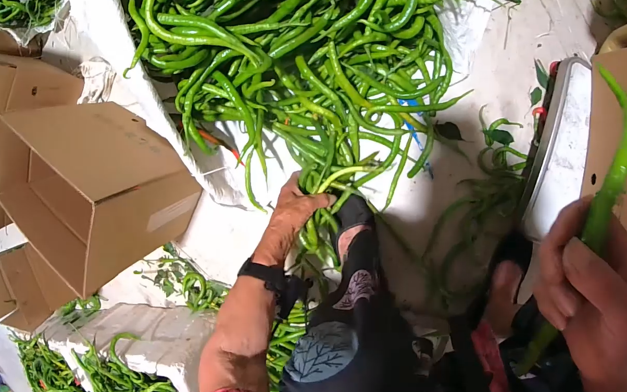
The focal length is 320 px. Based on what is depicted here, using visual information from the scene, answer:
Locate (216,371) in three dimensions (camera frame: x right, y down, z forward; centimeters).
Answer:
(-10.6, 19.3, 30.5)

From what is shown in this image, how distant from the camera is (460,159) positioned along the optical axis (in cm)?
54.5

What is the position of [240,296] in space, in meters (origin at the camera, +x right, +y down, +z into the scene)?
(-0.093, 0.127, 0.389)

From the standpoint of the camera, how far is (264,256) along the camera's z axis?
1.435ft

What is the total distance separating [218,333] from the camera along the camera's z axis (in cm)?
34.5

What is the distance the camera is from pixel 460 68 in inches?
18.93

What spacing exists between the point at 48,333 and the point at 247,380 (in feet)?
2.871

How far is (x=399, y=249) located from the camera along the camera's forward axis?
2.054 ft

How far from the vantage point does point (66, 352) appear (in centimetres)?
62.6

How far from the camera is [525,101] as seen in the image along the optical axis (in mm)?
490

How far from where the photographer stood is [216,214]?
0.678 meters

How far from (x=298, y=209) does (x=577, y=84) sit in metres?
0.530

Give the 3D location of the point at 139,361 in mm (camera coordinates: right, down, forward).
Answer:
(-368, 346, 540)

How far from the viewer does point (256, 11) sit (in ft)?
1.421

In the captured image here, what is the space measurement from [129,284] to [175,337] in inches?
12.00
